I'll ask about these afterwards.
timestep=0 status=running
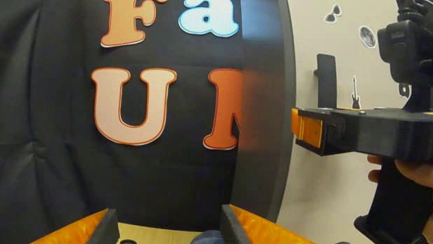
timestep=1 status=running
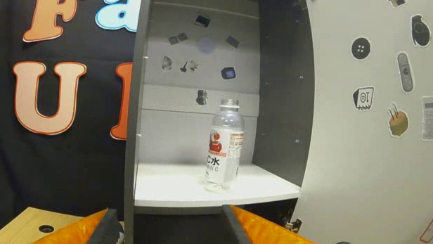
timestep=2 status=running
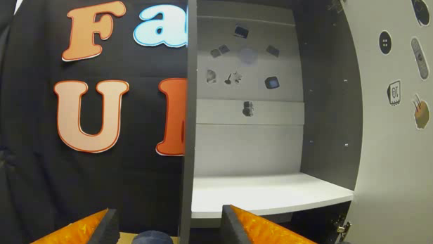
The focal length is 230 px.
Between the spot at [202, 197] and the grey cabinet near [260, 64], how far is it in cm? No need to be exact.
46
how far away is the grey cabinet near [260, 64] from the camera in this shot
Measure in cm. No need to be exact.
65
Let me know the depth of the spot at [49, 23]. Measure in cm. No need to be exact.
69
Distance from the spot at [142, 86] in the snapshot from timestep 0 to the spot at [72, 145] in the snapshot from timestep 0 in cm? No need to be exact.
39
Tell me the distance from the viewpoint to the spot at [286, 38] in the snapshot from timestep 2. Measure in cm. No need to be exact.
67
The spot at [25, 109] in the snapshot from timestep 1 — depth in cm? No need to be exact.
59
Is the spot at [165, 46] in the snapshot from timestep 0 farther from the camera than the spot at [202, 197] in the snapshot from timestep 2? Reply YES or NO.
YES
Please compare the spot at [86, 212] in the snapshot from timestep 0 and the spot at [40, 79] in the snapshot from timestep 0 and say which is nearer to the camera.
spot at [40, 79] in the snapshot from timestep 0
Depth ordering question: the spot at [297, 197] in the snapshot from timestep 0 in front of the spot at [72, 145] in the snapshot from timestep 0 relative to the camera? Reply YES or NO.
YES
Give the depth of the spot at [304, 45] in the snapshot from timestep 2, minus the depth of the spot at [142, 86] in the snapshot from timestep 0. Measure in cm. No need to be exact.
-10
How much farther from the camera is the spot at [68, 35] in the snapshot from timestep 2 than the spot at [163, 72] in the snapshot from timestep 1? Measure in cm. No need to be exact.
12
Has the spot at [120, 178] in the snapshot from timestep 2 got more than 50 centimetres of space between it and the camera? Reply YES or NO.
YES
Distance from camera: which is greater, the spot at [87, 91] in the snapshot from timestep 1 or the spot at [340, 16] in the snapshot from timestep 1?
spot at [87, 91] in the snapshot from timestep 1
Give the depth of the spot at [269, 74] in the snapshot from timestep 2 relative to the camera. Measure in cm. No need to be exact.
66
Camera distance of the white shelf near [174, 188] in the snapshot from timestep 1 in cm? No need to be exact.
41
